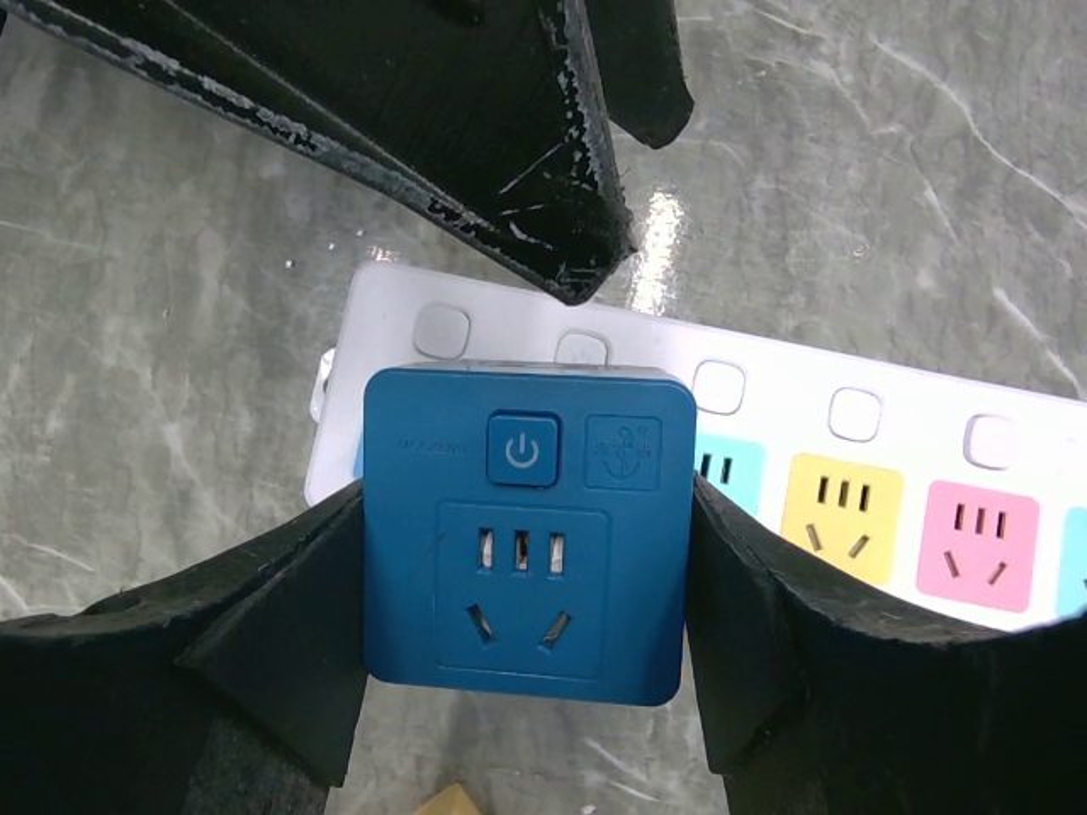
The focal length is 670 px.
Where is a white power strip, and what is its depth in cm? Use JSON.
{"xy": [957, 476], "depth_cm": 19.7}
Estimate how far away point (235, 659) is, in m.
0.08
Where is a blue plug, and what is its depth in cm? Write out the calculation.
Pixel: (530, 488)
Opposite edges: (516, 693), (531, 367)
Size in the image = sqrt((531 - 516)**2 + (693 - 367)**2) = 326 px
True size ~ 5.9 cm
Depth = focal length * true size / size in the image = 670 * 5.9 / 326 = 12.1 cm
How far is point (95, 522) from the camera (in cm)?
21.9
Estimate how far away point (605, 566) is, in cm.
11.6
